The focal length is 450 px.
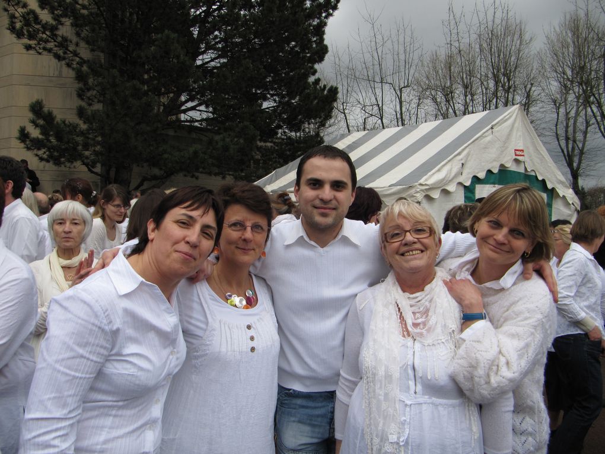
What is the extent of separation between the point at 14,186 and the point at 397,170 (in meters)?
6.16

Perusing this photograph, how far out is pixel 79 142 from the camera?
1063 centimetres

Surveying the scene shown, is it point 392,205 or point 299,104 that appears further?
point 299,104

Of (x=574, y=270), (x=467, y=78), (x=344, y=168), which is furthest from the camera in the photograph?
(x=467, y=78)

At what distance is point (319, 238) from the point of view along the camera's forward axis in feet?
7.55

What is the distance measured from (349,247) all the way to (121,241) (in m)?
3.61

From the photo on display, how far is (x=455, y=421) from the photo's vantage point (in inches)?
71.9

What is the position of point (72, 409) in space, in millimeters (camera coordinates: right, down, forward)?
(-697, 553, 1351)

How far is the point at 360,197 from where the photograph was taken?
3945mm

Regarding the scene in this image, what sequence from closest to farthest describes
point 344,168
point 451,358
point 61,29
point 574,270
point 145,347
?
point 145,347 < point 451,358 < point 344,168 < point 574,270 < point 61,29

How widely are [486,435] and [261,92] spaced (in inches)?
460

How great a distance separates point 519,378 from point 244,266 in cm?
122

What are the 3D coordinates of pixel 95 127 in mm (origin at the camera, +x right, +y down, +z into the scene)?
(-4765, -2283, 10289)

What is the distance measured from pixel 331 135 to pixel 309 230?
16889mm

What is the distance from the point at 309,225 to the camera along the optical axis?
7.50 feet

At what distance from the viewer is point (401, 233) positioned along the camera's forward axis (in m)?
2.06

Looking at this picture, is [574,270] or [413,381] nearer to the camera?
[413,381]

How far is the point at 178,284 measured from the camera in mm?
1812

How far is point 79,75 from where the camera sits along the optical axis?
10.8 metres

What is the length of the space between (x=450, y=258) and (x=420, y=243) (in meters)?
0.45

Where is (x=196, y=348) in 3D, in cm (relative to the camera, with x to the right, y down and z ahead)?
(-43, 49, 182)

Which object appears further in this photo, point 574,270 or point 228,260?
point 574,270

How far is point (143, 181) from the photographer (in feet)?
41.4
